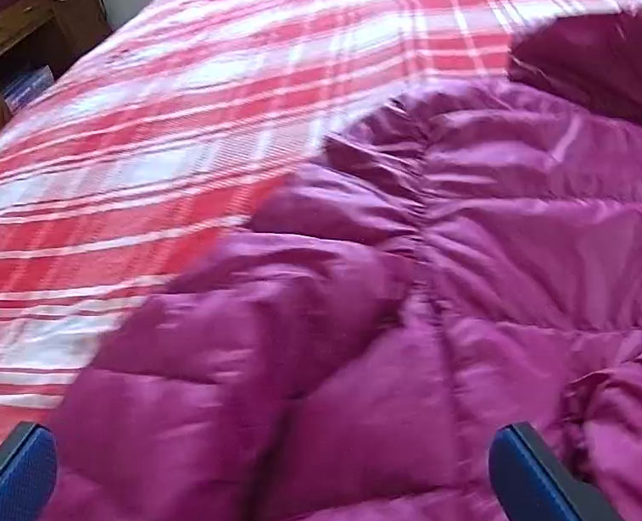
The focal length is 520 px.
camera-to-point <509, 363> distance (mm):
149
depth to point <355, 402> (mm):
151
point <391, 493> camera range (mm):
129
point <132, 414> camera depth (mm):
154
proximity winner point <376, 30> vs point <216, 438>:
point <216, 438>
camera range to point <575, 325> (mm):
156
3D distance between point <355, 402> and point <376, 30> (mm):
402
